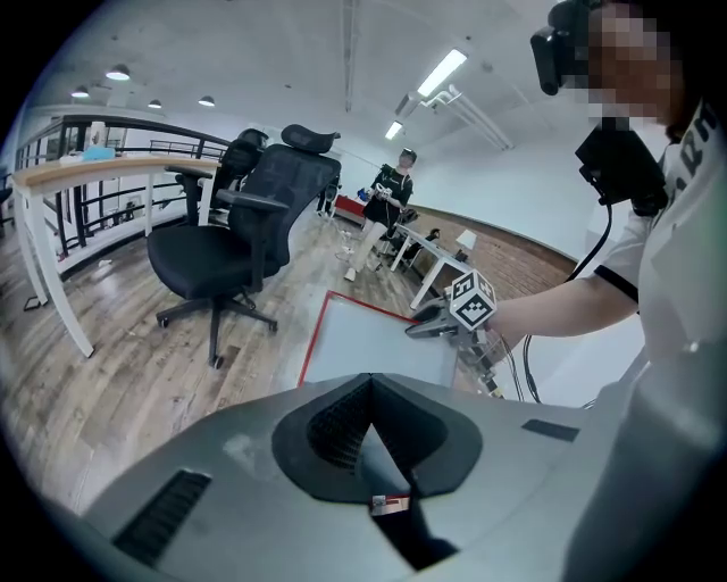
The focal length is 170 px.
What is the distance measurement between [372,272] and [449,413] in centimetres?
250.4

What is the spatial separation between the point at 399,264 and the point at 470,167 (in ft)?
8.053

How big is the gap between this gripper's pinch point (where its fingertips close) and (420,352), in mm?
300

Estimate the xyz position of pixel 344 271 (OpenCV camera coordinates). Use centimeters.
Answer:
(-29.3, -24.9, 214.3)

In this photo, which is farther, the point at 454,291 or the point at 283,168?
the point at 283,168

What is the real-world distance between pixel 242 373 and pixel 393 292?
1887 millimetres

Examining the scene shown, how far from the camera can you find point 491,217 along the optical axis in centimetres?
200.6

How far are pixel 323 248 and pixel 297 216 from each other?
1811mm

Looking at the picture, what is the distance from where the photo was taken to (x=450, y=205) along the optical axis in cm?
297.3

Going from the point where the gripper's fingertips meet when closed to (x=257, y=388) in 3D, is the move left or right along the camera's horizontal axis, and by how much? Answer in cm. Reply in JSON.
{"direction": "left", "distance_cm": 50.7}

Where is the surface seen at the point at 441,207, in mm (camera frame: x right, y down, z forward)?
(1525, -1739, 3227)

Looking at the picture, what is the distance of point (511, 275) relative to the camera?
1670mm

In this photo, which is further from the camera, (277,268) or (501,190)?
(501,190)

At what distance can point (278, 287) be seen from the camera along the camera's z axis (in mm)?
1298

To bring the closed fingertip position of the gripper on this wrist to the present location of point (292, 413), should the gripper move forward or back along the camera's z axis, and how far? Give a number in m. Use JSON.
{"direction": "back", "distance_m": 0.052}

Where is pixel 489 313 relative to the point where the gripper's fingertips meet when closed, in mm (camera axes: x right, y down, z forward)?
(214, -12, 167)

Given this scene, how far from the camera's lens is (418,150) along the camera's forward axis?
173.96 inches

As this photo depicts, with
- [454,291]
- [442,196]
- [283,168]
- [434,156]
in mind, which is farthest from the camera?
[434,156]

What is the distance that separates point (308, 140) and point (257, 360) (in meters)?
1.178

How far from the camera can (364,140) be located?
4.439 metres

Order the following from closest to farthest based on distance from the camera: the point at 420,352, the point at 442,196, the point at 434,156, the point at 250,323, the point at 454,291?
the point at 454,291, the point at 420,352, the point at 250,323, the point at 442,196, the point at 434,156

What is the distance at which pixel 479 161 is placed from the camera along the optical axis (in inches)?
93.31

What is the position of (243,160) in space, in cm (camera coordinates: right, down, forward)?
(-101.1, -105.9, 101.8)

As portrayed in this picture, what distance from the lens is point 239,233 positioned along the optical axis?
0.784 metres

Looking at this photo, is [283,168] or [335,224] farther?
[335,224]

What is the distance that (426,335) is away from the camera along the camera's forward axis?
35.8cm

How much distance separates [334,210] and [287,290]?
459.8 cm
